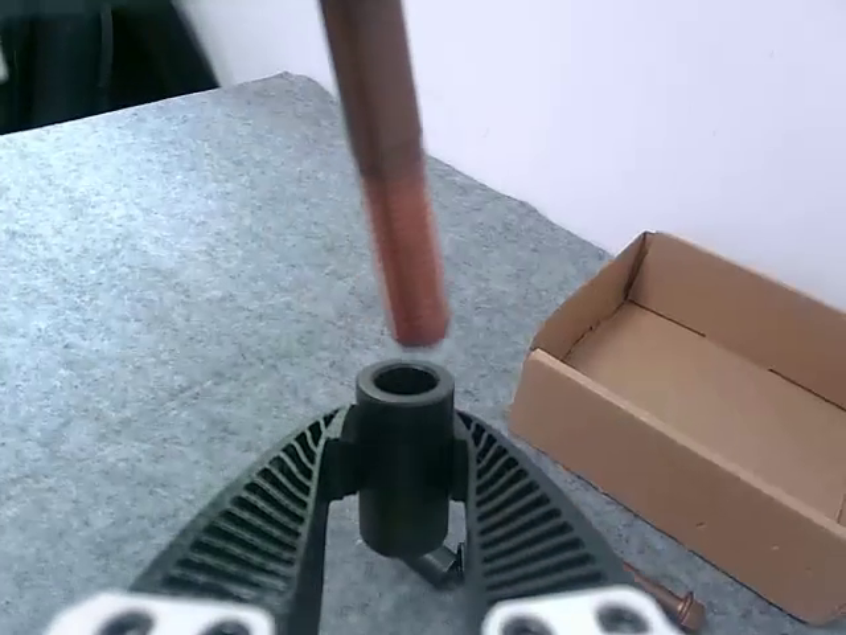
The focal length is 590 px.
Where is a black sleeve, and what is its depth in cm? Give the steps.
Location: (403, 443)
Opposite edges: (394, 556), (399, 360)
Apparent size = sqrt((399 - 394)^2 + (556 - 360)^2) = 196 px
Real size: about 4.3 cm
Distance = focal length * real size / apparent size = 590 * 4.3 / 196 = 12.9 cm
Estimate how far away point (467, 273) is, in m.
0.480
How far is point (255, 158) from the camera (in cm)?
57.4
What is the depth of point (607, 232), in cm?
53.0
